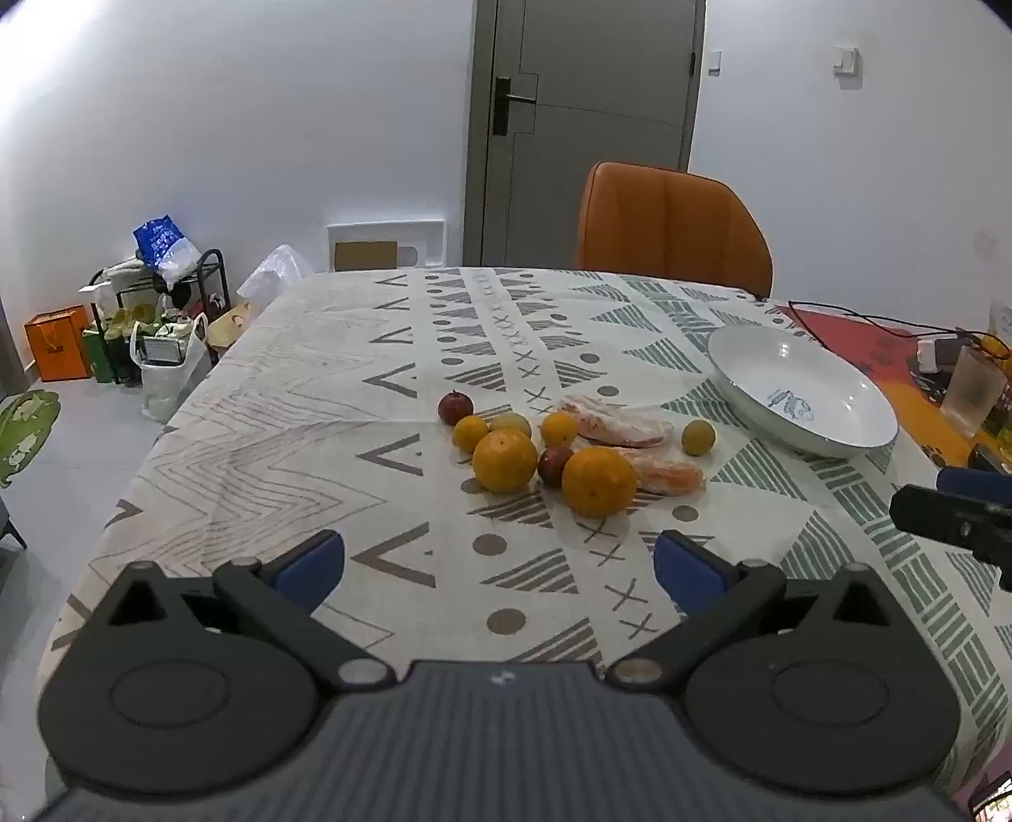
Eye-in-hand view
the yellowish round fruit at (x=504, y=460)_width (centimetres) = 3.8
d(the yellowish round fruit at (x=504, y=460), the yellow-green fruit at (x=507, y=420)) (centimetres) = 4.7
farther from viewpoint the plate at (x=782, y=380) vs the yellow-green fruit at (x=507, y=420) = plate
